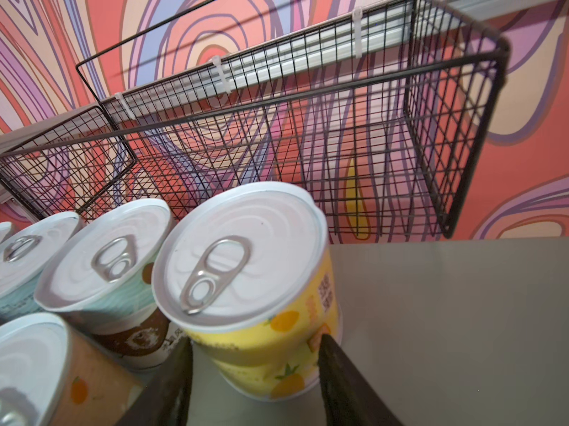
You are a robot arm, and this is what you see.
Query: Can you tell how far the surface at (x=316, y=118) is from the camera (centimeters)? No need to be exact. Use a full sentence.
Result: In this image, the depth of the surface at (x=316, y=118) is roughly 31 cm.
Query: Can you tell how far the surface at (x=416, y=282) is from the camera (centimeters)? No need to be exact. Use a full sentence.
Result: In this image, the depth of the surface at (x=416, y=282) is roughly 14 cm.
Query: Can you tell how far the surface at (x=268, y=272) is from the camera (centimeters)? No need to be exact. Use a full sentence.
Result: In this image, the depth of the surface at (x=268, y=272) is roughly 8 cm.
